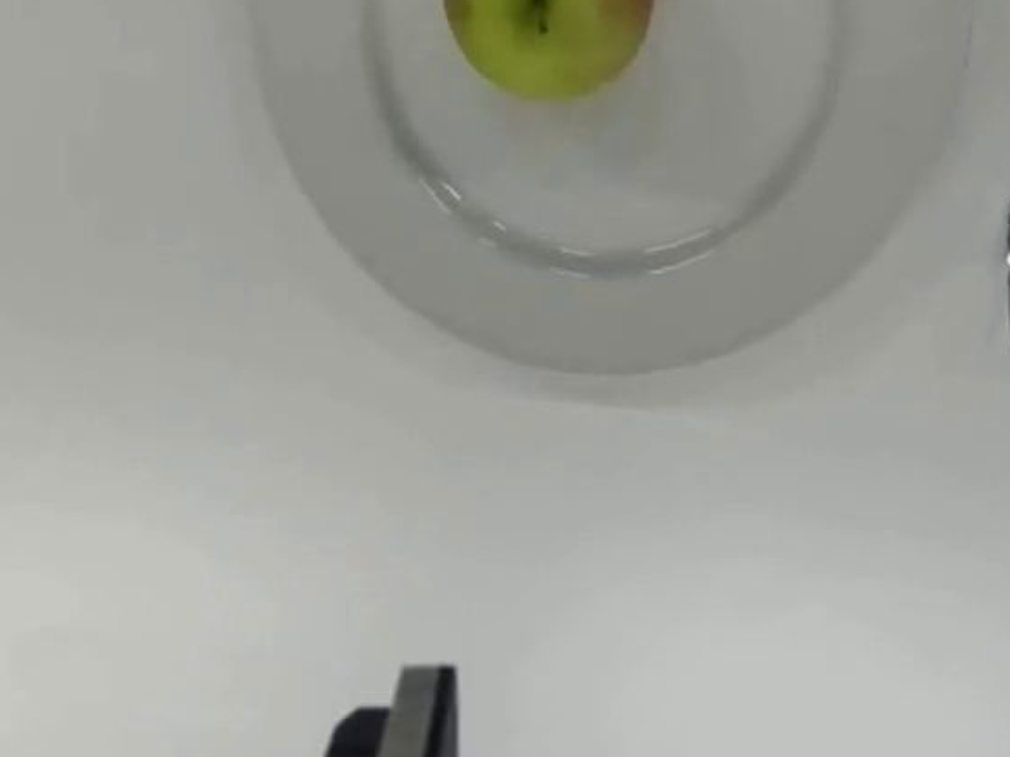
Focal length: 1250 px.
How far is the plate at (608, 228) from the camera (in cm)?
46.0
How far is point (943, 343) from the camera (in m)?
0.497
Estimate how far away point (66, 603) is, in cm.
66.9
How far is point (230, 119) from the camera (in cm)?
50.5
